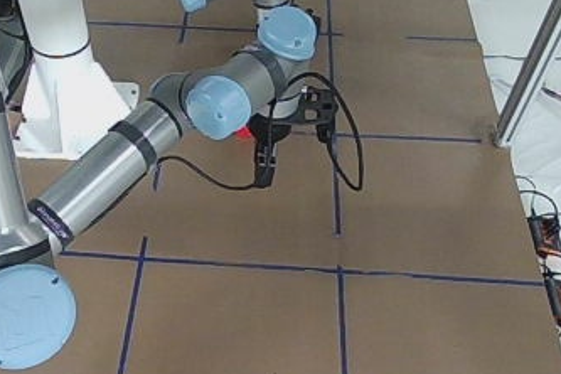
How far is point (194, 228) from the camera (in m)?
1.301
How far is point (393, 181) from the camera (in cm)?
138.3
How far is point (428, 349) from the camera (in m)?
1.139
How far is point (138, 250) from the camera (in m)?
1.268
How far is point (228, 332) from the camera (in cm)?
115.7
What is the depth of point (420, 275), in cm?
123.4
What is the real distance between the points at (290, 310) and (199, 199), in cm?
33.9
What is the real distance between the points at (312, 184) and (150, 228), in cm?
37.3
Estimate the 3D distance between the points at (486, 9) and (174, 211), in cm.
133.2
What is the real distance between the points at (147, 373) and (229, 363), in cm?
15.0
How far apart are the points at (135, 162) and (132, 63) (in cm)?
87.9
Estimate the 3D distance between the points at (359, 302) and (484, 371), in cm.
25.3
